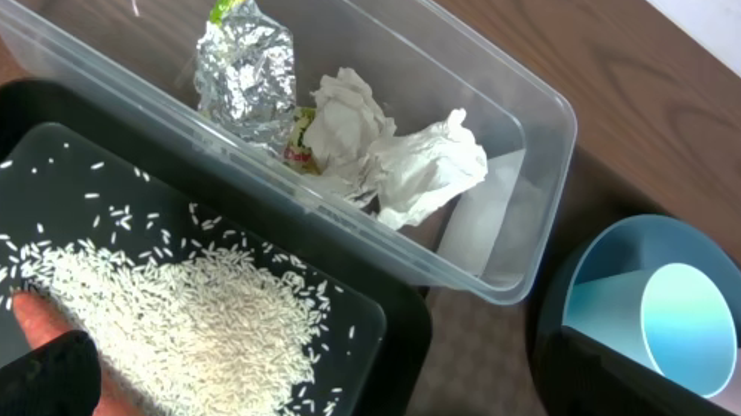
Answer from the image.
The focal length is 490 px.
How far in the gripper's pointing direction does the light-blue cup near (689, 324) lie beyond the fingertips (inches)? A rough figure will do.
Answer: 6
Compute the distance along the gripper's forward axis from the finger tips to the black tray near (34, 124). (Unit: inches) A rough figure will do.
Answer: 7
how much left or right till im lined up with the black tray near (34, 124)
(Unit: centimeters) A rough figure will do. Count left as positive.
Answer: 16
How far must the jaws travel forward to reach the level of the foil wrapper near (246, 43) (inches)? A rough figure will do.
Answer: 9
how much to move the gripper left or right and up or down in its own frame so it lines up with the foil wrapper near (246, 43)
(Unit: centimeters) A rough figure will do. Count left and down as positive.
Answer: (4, -2)
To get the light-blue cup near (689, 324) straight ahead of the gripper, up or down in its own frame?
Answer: down
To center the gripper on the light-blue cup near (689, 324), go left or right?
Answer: right
